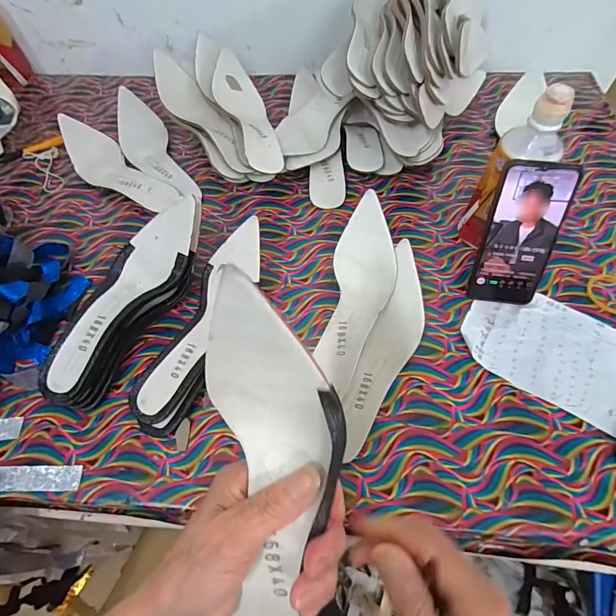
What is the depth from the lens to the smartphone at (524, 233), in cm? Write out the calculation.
Opposite edges: (546, 162), (500, 302)
Physical size across the line of sight ≈ 16.4 cm
Size in the image = √((546 − 500)² + (302 − 162)²) = 147 px
Focal length ≈ 390 px
Depth = focal length × physical size / size in the image = 390 × 16.4 / 147 = 43.5 cm
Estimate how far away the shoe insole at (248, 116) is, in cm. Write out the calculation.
Opposite edges: (219, 53), (281, 171)
Physical size across the line of sight ≈ 19.2 cm
Size in the image = √((281 − 219)² + (171 − 53)²) = 133 px
Depth = focal length × physical size / size in the image = 390 × 19.2 / 133 = 56.3 cm
